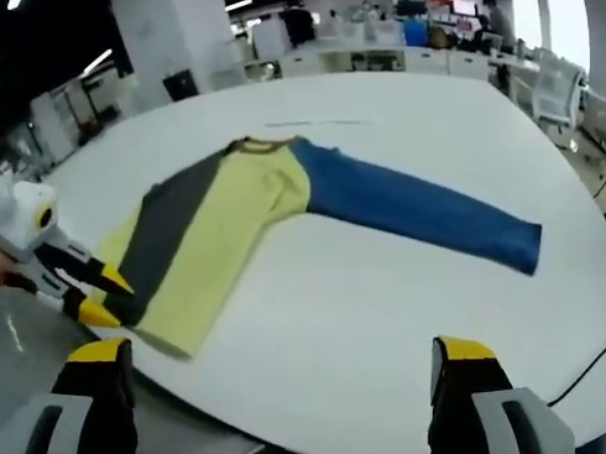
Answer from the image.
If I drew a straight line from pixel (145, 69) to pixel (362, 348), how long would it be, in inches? 144.4 in
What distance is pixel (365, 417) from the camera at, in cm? 15.3 cm
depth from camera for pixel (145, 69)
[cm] 243.7 cm
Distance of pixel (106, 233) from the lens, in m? 0.396 m
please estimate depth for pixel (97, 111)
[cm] 421.4 cm
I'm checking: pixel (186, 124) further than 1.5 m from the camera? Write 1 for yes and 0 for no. 0
